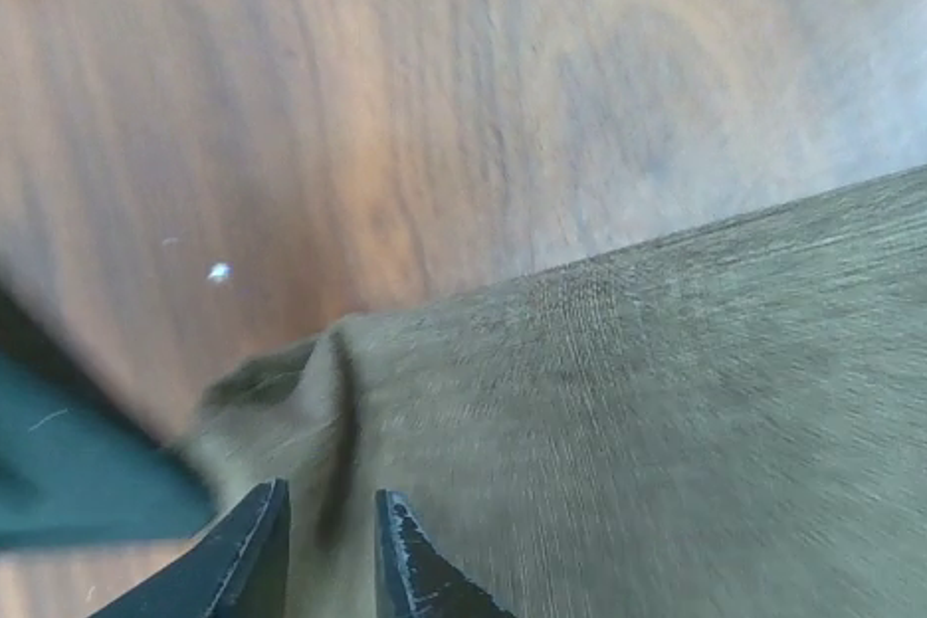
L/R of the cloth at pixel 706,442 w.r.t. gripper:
right
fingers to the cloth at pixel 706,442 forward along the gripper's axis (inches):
0.4
